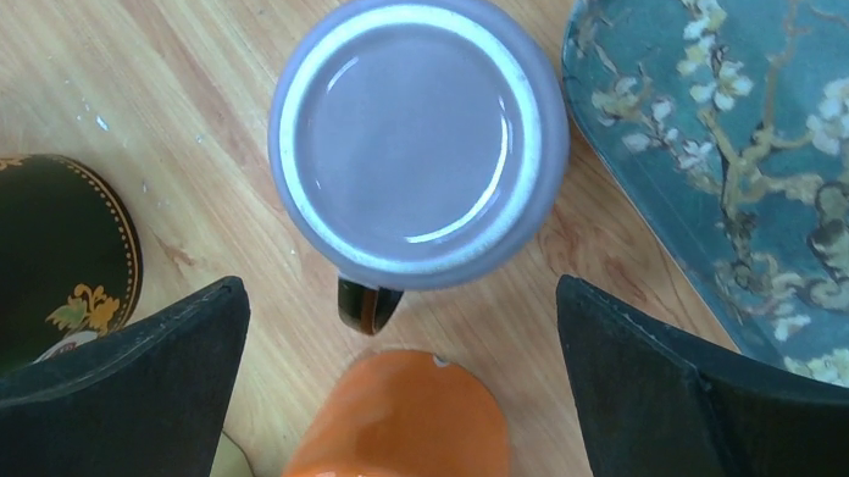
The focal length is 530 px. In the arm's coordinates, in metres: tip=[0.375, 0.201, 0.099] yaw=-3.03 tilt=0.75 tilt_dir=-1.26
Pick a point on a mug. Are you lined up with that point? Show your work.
Mug: pixel (420, 126)
Going straight down, the gripper lands at: (381, 293)
Error right in the image ≈ 0.012 m
Error up in the image ≈ 0.046 m
Image right, in the arm's axes = (cos(yaw), sin(yaw)) = (cos(-3.03), sin(-3.03)) = (-0.994, -0.111)
Image up, in the arm's axes = (-sin(yaw), cos(yaw)) = (0.111, -0.994)
Move = error right × image right + error up × image up = 0.012 × (-0.994, -0.111) + 0.046 × (0.111, -0.994) = (-0.007, -0.047) m
New position = tip + move = (0.375, 0.201) + (-0.007, -0.047) = (0.368, 0.154) m
Distance to move = √((-0.007)² + (-0.047)²) = 0.048 m
Lined up (within 0.02 m)? 0.048 ≥ 0.02, so no
